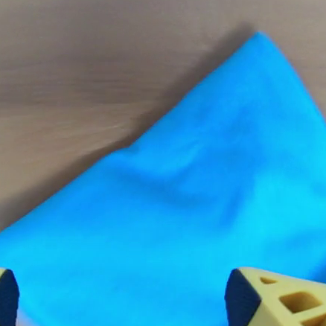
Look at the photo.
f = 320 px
* **L/R of the flat blue shirt at [215, 213] w.r.t. gripper:** Right
* **tool tip to the flat blue shirt at [215, 213] along axis:** 7.3 centimeters
